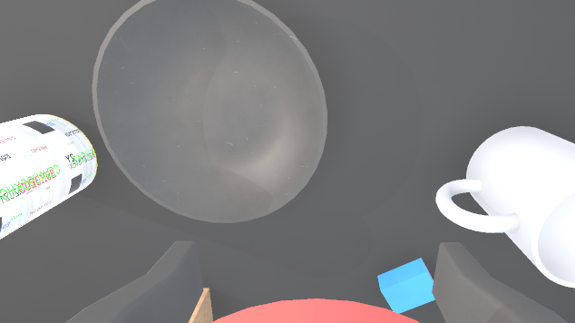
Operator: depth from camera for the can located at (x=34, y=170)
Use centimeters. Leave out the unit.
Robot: 21.2
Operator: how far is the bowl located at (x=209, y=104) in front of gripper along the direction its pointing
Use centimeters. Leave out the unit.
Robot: 14.7
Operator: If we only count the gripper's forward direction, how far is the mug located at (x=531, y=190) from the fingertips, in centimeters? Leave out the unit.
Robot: 7.0
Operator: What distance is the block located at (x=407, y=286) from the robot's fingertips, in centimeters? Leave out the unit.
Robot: 18.8
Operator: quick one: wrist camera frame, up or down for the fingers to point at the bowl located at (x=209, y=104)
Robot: up
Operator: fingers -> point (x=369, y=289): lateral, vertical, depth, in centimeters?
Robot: right 4.9, down 13.6, forward 14.9
